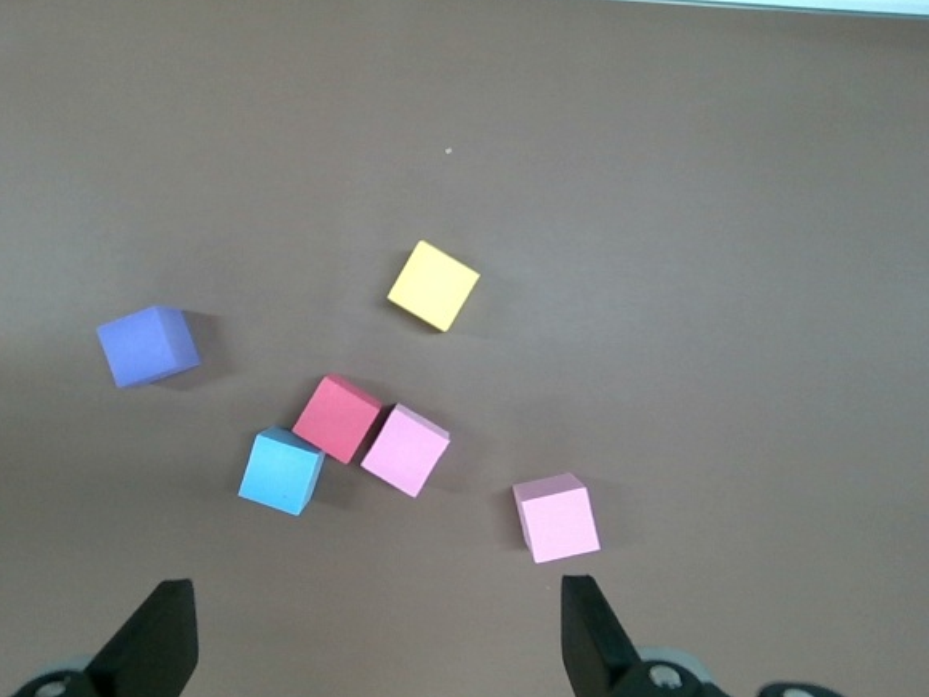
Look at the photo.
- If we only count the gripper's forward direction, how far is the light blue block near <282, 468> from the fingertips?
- The light blue block near <282, 468> is 40.2 cm ahead.
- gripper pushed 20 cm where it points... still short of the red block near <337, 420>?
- Yes.
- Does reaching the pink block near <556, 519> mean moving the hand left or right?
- I'm going with right.
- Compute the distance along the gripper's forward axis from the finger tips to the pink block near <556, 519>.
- Approximately 39.0 cm.
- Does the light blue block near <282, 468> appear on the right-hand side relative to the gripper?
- No.
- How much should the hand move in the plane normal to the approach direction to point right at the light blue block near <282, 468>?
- Aligning the claw with the light blue block near <282, 468> in gripper coordinates takes 11.3 cm to the left and 8.5 cm down.
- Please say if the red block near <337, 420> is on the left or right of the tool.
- Left.
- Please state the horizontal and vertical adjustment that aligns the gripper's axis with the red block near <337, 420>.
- The in-plane displacement from the gripper axis to the red block near <337, 420> amounts to 6.2 cm to the left and 4.0 cm down.
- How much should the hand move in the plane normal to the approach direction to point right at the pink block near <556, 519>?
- The alignment correction needed for the pink block near <556, 519> in the gripper frame is 13.9 cm to the right and 13.0 cm down.
